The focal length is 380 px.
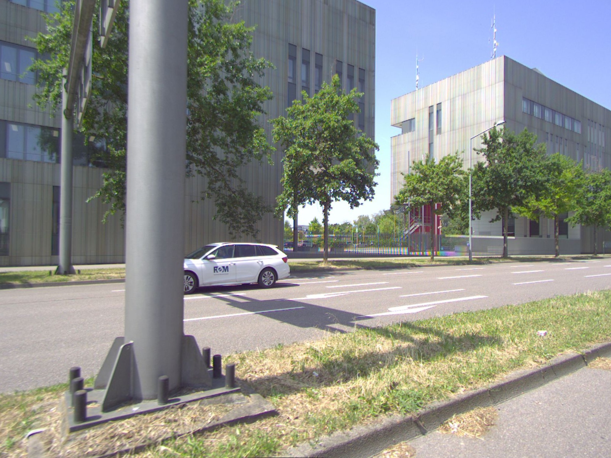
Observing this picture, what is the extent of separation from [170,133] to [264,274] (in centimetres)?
963

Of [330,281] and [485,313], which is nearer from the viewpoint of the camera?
[485,313]

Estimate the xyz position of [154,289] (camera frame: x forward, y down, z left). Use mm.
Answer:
(10797, 1716, 4424)

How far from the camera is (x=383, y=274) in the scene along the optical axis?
1584 centimetres

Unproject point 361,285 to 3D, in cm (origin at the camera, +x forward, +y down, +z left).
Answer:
(1177, 170, -174)

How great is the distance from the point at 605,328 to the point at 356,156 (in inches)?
623

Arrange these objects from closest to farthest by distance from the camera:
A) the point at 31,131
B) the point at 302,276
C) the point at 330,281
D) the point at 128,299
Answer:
the point at 128,299 → the point at 330,281 → the point at 302,276 → the point at 31,131

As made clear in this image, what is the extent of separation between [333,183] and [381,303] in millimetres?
12955

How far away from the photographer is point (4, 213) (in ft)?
62.0

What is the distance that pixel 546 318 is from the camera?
19.2ft

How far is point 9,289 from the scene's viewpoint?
11002mm

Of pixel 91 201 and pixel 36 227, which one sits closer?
pixel 36 227

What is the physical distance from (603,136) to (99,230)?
258ft

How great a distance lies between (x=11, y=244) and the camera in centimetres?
1877

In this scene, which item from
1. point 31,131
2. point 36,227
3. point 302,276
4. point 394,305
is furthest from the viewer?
point 31,131

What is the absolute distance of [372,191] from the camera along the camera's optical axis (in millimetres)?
23933

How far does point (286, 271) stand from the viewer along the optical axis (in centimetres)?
1251

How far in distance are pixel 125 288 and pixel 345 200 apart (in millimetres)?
13191

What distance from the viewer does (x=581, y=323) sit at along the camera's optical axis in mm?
5714

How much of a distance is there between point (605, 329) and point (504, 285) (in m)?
6.50

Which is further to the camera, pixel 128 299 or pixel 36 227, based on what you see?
pixel 36 227

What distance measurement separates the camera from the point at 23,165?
753 inches

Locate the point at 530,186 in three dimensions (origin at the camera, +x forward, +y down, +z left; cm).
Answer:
(3254, -347, -1895)
